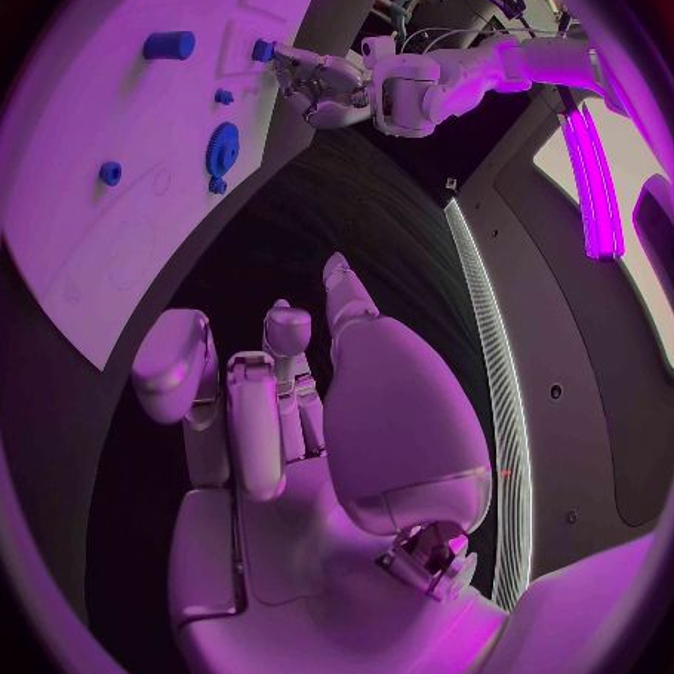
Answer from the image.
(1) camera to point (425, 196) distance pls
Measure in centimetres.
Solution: Roughly 248.2 centimetres from the viewpoint.
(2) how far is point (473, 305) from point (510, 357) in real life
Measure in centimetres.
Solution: They're about 63.9 centimetres apart.
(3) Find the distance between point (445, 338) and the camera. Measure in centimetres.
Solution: That's 116.1 centimetres.
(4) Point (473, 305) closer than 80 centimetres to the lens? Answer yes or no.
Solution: no
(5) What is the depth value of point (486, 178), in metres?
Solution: 2.021 metres.
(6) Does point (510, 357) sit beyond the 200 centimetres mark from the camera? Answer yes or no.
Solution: no
